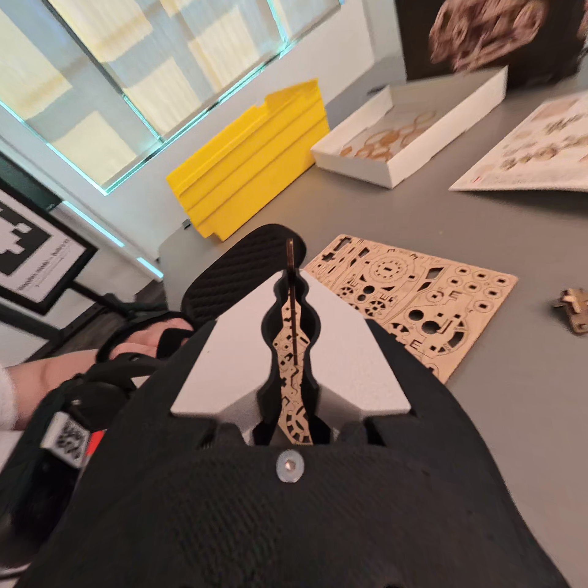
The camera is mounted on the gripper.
camera range to pixel (140,160): 226.0 centimetres
depth of pixel (420,188): 27.1 centimetres
proximity winner pixel (97,44) vs pixel (83,421): pixel (83,421)
pixel (318,219)/pixel (110,180) farther from lens: pixel (110,180)
straight-line distance pixel (83,421) to pixel (110,180): 275.0 centimetres
